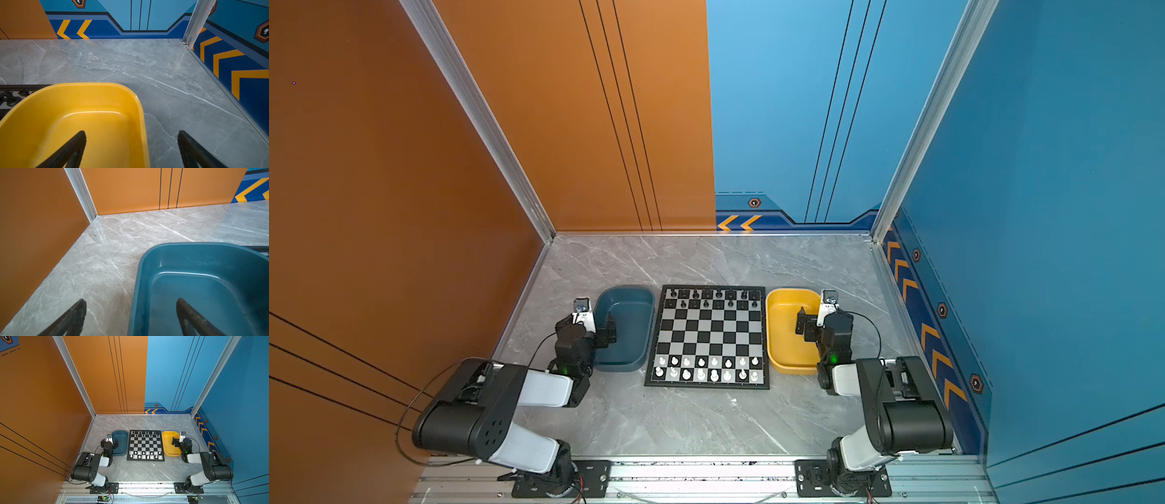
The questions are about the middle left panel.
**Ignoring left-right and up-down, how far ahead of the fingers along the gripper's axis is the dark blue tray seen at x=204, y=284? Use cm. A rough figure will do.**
6 cm

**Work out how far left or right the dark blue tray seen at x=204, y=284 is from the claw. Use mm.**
Right: 128 mm

